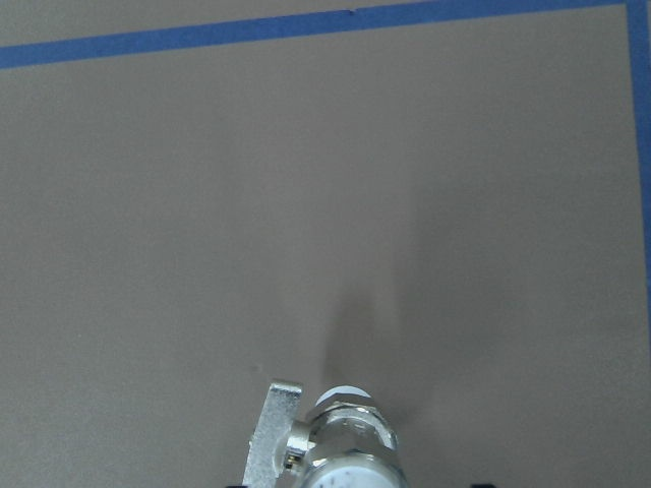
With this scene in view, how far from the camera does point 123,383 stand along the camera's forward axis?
23.6 centimetres

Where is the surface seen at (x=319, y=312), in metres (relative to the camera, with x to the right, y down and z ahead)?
(-0.003, 0.033, 0.234)

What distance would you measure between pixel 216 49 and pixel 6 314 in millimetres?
167

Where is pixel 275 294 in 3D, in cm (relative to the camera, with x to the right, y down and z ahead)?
(-2.5, 2.4, 23.3)

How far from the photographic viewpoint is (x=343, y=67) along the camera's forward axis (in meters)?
0.226

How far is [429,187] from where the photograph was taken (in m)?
0.229

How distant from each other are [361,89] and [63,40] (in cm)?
14.5

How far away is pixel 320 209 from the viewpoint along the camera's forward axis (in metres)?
0.230

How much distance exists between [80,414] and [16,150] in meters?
0.134

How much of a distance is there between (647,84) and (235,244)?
8.40 inches

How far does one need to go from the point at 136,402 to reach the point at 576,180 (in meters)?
0.243

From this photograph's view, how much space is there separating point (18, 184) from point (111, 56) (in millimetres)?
77

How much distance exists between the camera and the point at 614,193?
0.229m

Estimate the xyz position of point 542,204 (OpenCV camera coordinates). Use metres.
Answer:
(0.105, -0.020, 0.229)

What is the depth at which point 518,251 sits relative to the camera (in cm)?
23.1

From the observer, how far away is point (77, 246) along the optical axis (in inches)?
9.14

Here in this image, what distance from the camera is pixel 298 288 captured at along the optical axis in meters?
0.233

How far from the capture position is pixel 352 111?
227 mm
